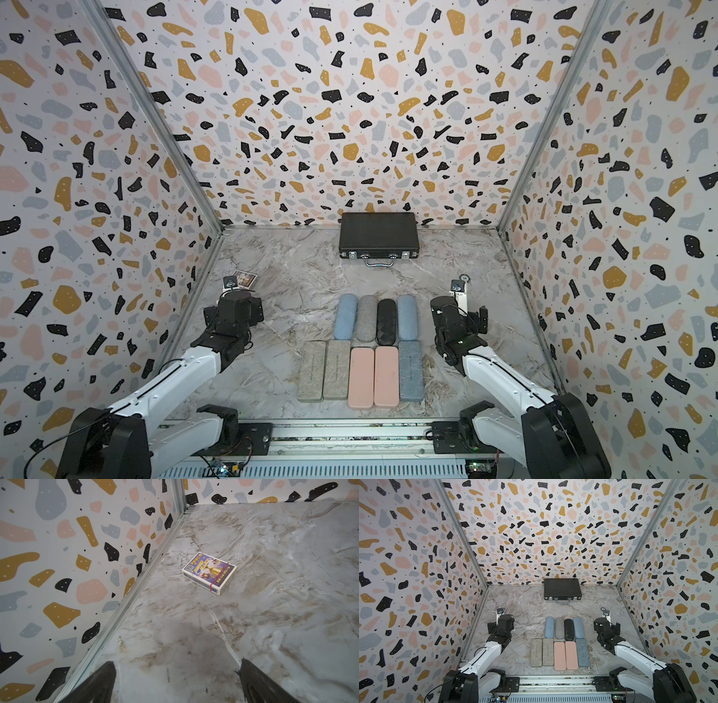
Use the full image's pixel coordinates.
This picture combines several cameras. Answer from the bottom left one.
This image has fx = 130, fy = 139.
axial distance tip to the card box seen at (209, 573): 16.6 cm
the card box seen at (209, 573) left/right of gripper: right
